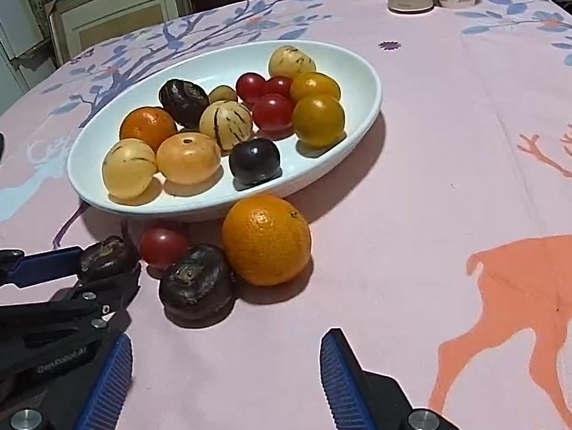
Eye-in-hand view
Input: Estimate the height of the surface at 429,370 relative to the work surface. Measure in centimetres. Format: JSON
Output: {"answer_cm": 0.0}
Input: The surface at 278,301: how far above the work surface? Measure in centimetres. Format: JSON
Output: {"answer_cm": 0.0}
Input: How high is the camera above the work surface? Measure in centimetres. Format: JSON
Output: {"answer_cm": 17.4}
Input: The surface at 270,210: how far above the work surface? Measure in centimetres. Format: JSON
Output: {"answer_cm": 3.8}
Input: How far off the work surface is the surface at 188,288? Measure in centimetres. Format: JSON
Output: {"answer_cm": 1.7}
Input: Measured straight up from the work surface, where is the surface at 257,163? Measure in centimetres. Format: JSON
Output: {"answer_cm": 2.5}
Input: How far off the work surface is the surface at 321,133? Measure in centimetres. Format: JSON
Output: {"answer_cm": 2.3}
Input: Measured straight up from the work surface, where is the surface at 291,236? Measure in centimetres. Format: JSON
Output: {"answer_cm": 2.8}
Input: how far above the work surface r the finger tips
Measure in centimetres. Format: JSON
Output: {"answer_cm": 6.4}
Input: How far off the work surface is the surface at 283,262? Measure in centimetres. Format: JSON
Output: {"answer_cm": 2.2}
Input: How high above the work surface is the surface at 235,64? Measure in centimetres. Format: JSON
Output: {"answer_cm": 2.2}
